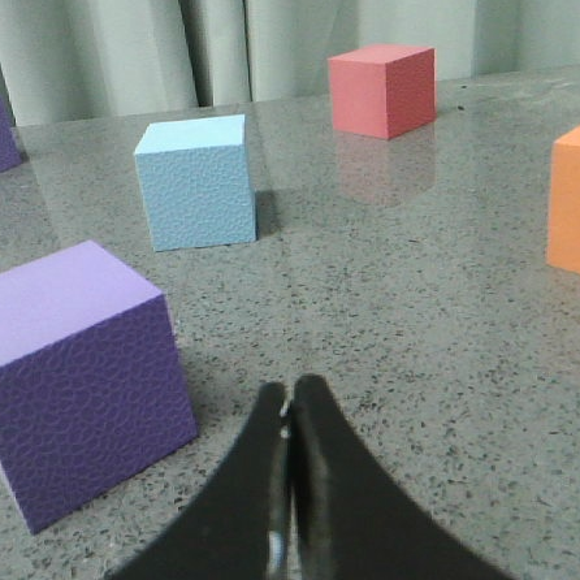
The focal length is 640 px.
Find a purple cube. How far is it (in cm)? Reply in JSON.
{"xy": [59, 345], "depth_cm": 18.7}
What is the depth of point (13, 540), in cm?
20.0
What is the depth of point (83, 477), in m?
0.205
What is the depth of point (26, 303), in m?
0.209
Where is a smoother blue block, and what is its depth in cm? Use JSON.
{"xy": [191, 163], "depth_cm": 35.0}
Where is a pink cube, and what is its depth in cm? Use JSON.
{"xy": [382, 85], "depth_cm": 49.0}
